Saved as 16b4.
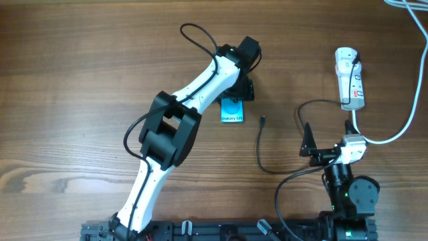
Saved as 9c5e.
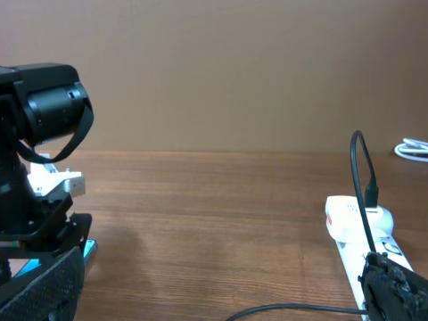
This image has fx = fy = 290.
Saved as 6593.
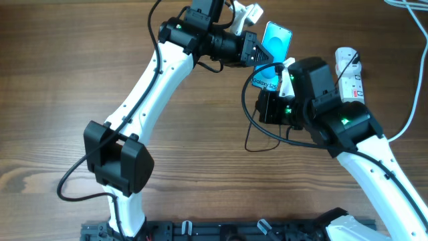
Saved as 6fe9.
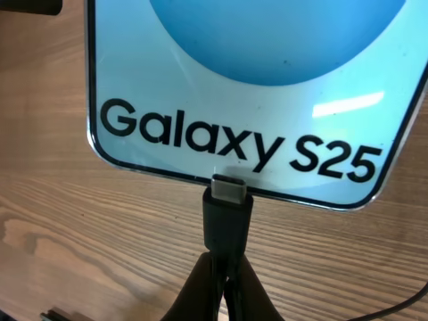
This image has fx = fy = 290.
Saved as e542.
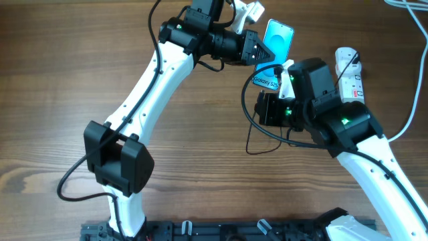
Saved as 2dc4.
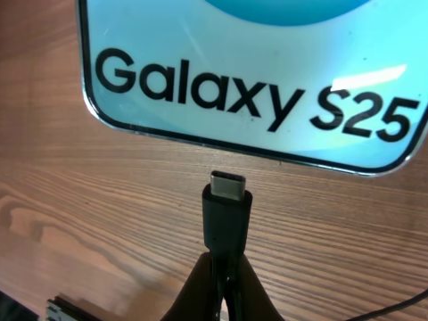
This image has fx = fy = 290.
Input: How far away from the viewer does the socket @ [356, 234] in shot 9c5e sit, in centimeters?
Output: 32.2
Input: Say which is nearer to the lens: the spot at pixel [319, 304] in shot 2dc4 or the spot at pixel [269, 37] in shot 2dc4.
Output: spot at pixel [269, 37] in shot 2dc4
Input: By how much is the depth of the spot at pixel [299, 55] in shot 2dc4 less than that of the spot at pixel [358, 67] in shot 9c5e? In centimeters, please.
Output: 47.1
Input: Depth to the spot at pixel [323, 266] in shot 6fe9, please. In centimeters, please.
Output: 29.4
